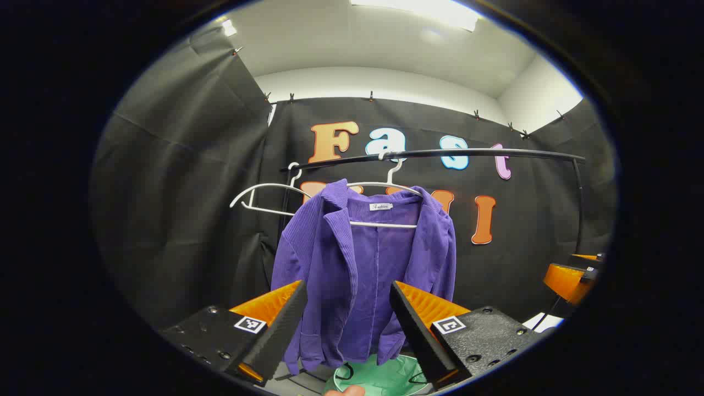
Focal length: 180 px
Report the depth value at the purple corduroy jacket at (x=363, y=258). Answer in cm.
It's roughly 35.2cm from the lens.
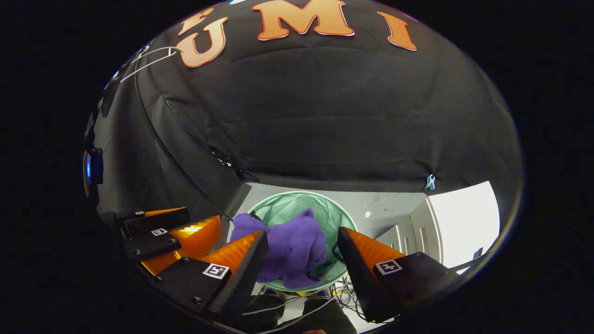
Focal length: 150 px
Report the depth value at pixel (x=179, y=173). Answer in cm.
It's roughly 70.9cm from the lens.
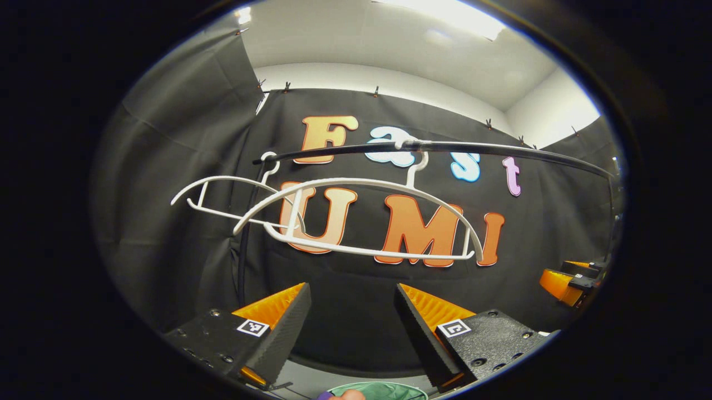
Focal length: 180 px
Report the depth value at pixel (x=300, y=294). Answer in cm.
It's roughly 12.7cm from the lens.
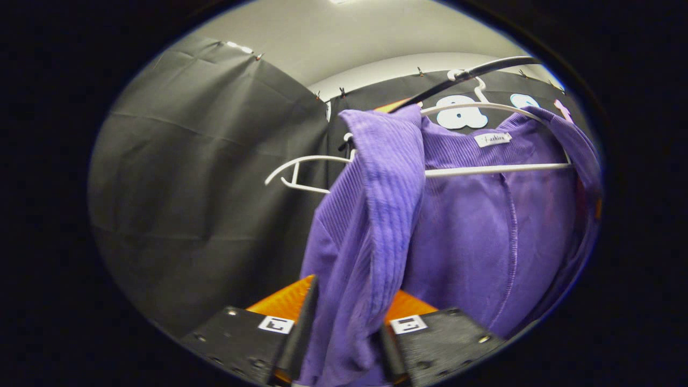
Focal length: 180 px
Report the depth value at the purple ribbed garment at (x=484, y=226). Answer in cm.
It's roughly 12.4cm from the lens.
